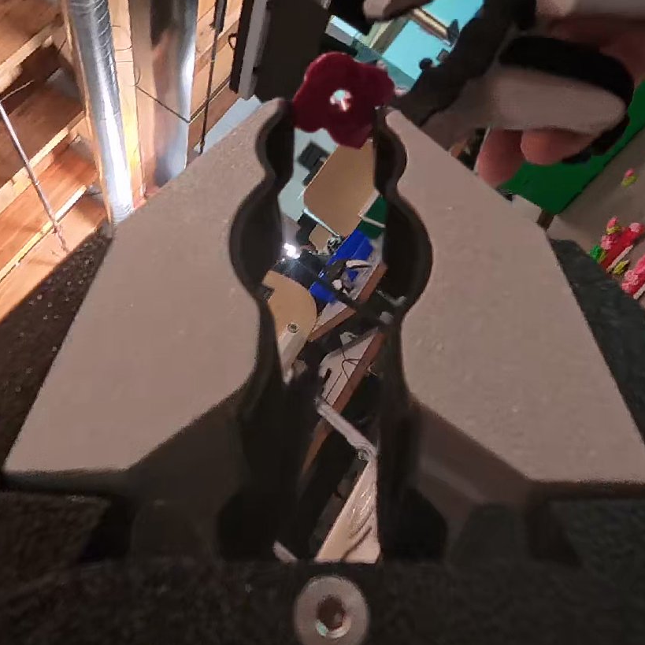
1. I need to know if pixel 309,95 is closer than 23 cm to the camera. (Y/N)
Y
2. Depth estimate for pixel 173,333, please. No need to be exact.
about 8 cm
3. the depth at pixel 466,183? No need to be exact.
about 10 cm
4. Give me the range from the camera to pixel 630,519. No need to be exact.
about 7 cm
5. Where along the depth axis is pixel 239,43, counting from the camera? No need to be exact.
about 72 cm
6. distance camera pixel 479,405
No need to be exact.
about 7 cm
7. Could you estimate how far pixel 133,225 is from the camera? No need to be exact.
about 10 cm
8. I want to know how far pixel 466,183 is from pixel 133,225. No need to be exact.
about 5 cm
